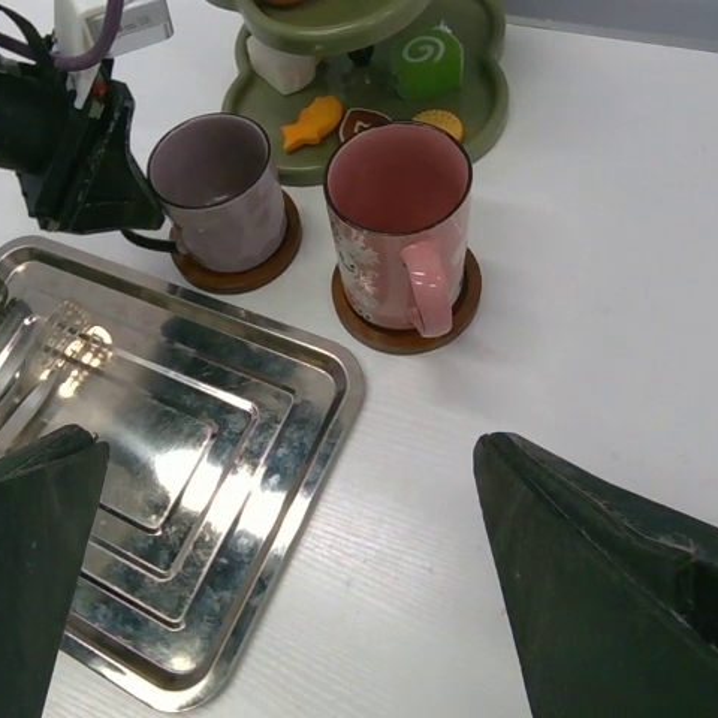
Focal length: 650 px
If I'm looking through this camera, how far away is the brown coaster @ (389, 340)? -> That's 45.3 centimeters.
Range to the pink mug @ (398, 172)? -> Approximately 38.9 centimeters.
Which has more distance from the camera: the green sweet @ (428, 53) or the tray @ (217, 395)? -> Farther: the green sweet
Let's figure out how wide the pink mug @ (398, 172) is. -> About 7.7 centimeters.
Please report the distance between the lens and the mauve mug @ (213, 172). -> Roughly 45.8 centimeters from the viewpoint.
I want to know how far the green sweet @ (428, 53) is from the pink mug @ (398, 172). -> Roughly 21.3 centimeters in a straight line.
